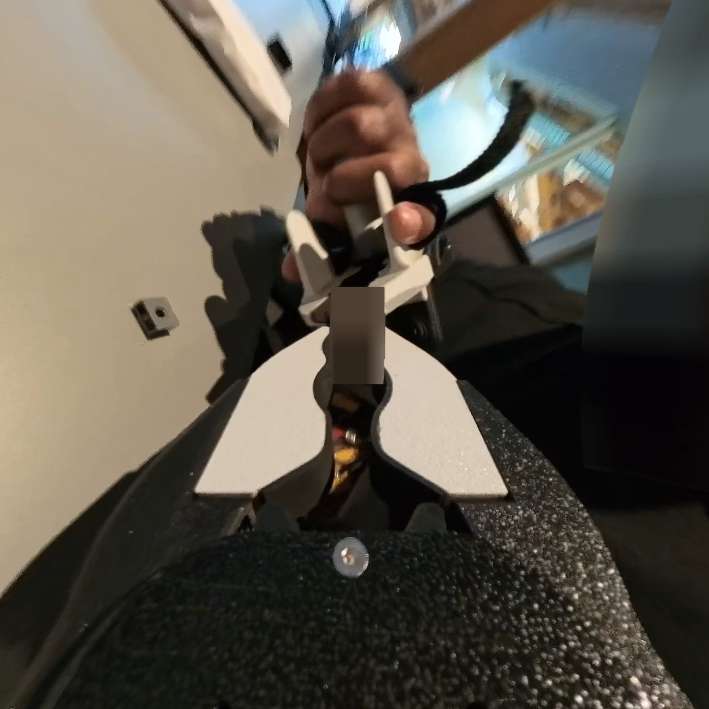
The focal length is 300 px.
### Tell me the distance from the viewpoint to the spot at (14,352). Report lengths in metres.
0.104 m

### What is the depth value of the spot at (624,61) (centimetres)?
256.0 cm

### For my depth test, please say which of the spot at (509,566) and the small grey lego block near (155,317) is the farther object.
the small grey lego block near (155,317)

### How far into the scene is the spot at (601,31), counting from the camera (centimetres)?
301.0 cm

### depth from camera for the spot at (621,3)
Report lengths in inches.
118.7 in

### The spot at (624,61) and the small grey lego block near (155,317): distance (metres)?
4.240 m

